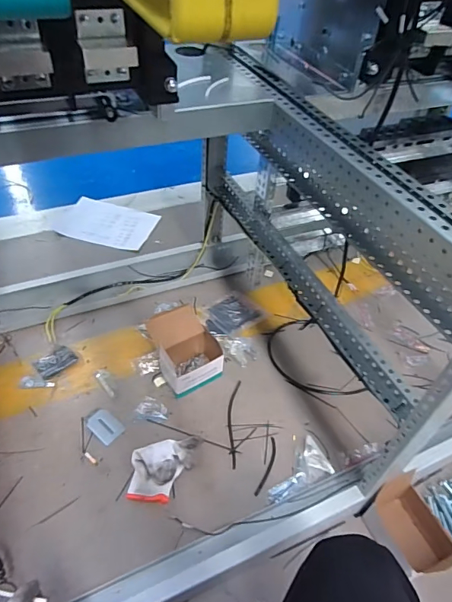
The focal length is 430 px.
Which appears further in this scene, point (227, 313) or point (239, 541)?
point (227, 313)

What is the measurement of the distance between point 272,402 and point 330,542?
0.515m

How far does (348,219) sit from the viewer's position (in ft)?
2.318

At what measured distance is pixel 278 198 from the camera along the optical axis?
3.382 ft

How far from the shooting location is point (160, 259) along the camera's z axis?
1229 millimetres

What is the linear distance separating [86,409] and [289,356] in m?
0.508

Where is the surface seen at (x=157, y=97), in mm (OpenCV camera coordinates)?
(-91, -272, 583)

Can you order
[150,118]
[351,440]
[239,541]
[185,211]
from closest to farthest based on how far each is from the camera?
[150,118]
[239,541]
[351,440]
[185,211]

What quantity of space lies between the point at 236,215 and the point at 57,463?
27.31 inches

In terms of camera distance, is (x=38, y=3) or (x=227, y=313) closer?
(x=38, y=3)

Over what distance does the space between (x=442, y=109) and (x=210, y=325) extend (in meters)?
0.893

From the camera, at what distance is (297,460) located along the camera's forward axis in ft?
2.945

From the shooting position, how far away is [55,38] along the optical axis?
0.494 metres

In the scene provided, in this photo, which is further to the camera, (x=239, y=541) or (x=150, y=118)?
(x=239, y=541)

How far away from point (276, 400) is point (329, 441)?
150mm

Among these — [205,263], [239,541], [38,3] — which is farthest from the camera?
[205,263]

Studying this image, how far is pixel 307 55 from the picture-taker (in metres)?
0.870

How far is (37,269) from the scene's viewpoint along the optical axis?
1422 millimetres

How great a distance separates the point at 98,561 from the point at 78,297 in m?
0.645

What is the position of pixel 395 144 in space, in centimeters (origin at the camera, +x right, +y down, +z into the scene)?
(40.5, -37.4, 102.8)

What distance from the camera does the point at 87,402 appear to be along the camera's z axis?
3.139ft

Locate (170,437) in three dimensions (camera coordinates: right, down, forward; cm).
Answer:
(-12.0, 29.7, 91.2)

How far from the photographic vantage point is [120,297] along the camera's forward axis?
3.884 ft
